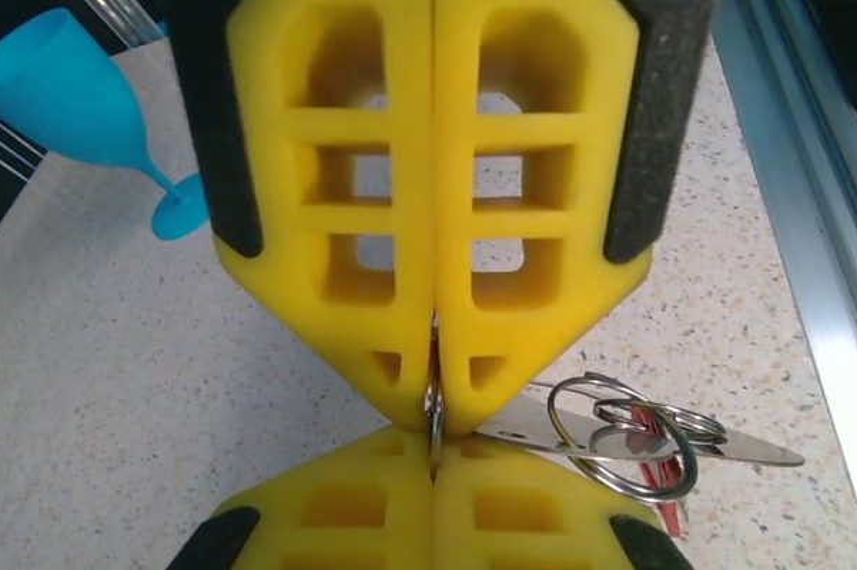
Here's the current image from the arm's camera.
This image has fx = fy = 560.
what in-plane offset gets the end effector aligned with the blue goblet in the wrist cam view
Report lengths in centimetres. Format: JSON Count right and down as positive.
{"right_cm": -24.2, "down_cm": -1.2}
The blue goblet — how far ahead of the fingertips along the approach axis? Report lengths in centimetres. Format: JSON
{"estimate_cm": 28.1}
